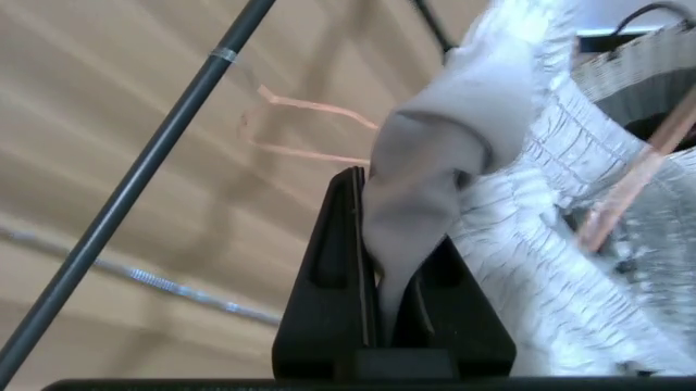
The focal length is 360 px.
[INFO] the spot at pixel <54, 36>-the spot at pixel <147, 160> closer to camera: The spot at pixel <147, 160>
[INFO] camera-to-spot at pixel <92, 207> distance: 23.1 inches
[INFO] real distance the spot at pixel <291, 207> to the spot at pixel <257, 345>: 14.2 inches
[INFO] the spot at pixel <257, 345> camera range: 34.5 inches
[INFO] viewer distance to the spot at pixel <669, 103>: 35.5 inches
[INFO] lens-to-spot at pixel <294, 251> distance: 33.0 inches
[INFO] camera-to-spot at pixel <291, 207> distance: 32.2 inches
